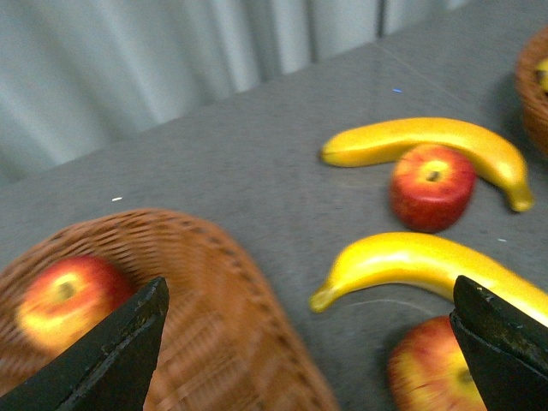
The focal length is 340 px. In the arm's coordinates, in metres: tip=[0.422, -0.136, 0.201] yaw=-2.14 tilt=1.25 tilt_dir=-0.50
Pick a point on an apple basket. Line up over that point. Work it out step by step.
Apple basket: at (233, 354)
Where the gripper would land: (322, 382)
Offset right in the picture ≈ -0.064 m
Offset up in the picture ≈ 0.034 m
Picture right, in the arm's axes = (cos(yaw), sin(yaw)) = (cos(-2.14), sin(-2.14)) = (-0.539, -0.842)
Picture up, in the arm's axes = (-sin(yaw), cos(yaw)) = (0.842, -0.539)
Move = offset right * picture right + offset up * picture up = -0.064 * (-0.539, -0.842) + 0.034 * (0.842, -0.539) = (0.063, 0.036) m
New position = tip + move = (0.422, -0.136) + (0.063, 0.036) = (0.485, -0.100) m
Length of the move = sqrt(0.063^2 + 0.036^2) = 0.073 m
Lined up before the move (within 0.02 m)? 0.073 >= 0.02, so no
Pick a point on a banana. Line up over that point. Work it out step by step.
Banana: at (378, 143)
Where the gripper would land: (322, 382)
Offset right in the picture ≈ 0.072 m
Offset up in the picture ≈ 0.225 m
Picture right, in the arm's axes = (cos(yaw), sin(yaw)) = (cos(-2.14), sin(-2.14)) = (-0.539, -0.842)
Picture up, in the arm's axes = (-sin(yaw), cos(yaw)) = (0.842, -0.539)
Move = offset right * picture right + offset up * picture up = 0.072 * (-0.539, -0.842) + 0.225 * (0.842, -0.539) = (0.151, -0.182) m
New position = tip + move = (0.422, -0.136) + (0.151, -0.182) = (0.573, -0.318) m
Length of the move = sqrt(0.151^2 + (-0.182)^2) = 0.236 m
Lined up before the move (within 0.02 m)? 0.236 >= 0.02, so no
